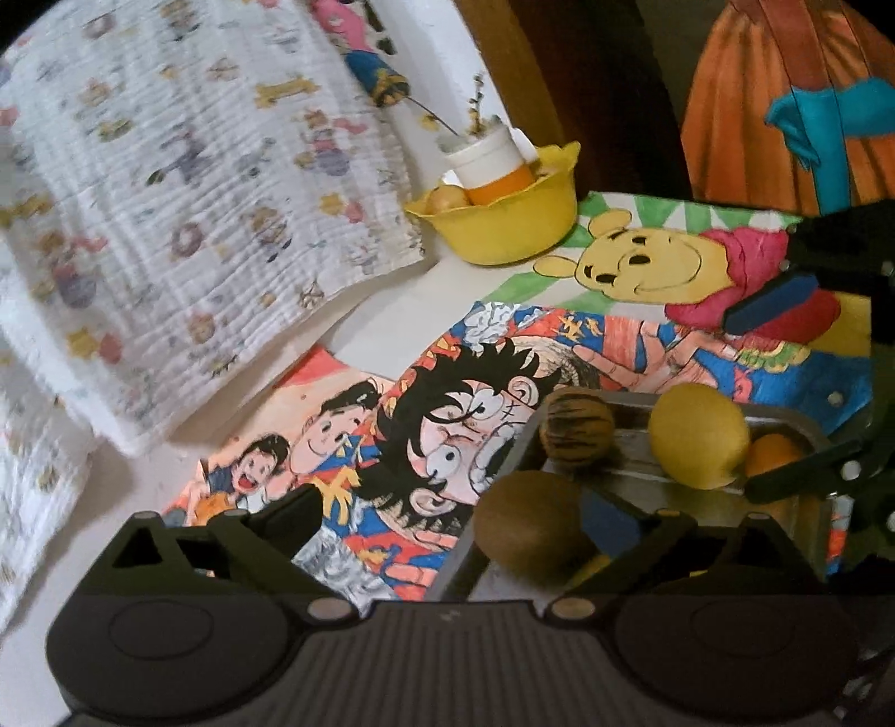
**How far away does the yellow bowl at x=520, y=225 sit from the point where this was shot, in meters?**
0.421 m, roughly.

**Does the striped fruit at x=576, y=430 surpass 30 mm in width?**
yes

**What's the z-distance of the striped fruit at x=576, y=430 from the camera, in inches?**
Approximately 8.9 in.

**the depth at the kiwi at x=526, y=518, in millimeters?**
Roughly 199 mm.

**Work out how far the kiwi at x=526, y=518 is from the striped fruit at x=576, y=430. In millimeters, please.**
Around 60 mm, point to point.

